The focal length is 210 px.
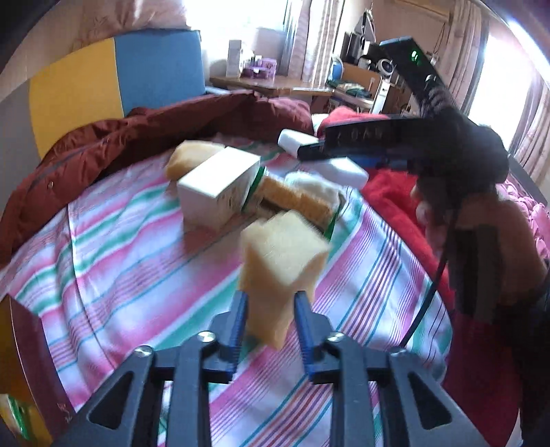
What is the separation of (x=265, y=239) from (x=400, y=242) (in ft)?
0.661

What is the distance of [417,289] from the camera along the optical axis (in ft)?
0.649

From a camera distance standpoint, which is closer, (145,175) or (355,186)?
(355,186)

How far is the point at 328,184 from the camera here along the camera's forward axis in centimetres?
24.2

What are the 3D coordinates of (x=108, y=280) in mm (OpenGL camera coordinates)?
(-161, -40, -162)

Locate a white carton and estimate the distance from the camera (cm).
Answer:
[220, 187], 19.9 cm

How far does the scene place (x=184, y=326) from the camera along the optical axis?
0.504 feet

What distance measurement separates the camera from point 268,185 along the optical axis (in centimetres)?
23.2

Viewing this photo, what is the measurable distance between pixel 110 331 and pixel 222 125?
381 millimetres

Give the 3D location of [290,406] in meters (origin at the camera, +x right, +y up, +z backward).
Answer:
(0.015, -0.124, -0.121)

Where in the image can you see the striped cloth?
[137, 261]

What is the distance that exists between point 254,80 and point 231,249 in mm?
1033

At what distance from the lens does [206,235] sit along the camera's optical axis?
221mm

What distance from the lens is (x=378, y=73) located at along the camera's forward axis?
1.342 metres

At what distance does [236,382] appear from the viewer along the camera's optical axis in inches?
5.11

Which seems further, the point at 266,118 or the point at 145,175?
the point at 266,118

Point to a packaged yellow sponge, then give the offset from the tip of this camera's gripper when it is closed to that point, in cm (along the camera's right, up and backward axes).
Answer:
[295,199], offset (2.7, 7.7, -9.0)

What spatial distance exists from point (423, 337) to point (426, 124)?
0.198 m

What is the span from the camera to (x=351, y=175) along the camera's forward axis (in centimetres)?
17.9

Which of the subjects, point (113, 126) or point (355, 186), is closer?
point (355, 186)

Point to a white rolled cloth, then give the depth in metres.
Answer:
(315, 185), 0.237 metres
